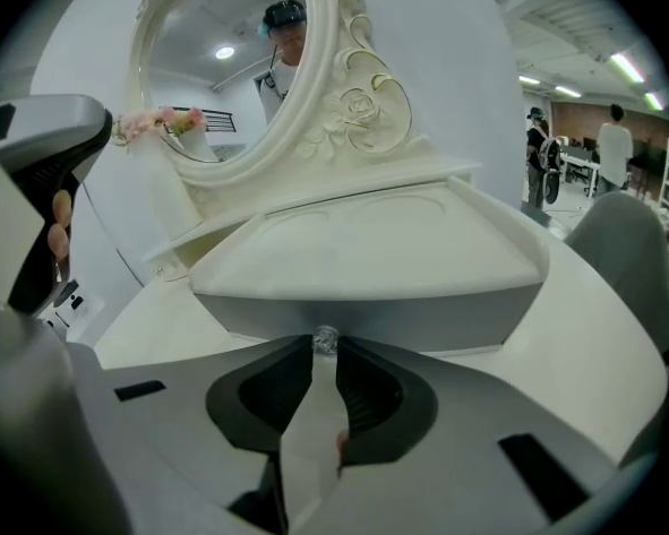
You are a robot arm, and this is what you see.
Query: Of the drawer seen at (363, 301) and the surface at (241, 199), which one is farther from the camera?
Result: The surface at (241, 199)
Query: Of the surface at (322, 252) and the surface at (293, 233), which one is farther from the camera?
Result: The surface at (293, 233)
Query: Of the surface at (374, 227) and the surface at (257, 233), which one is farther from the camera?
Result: The surface at (257, 233)
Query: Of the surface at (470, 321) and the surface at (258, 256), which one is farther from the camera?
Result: The surface at (258, 256)
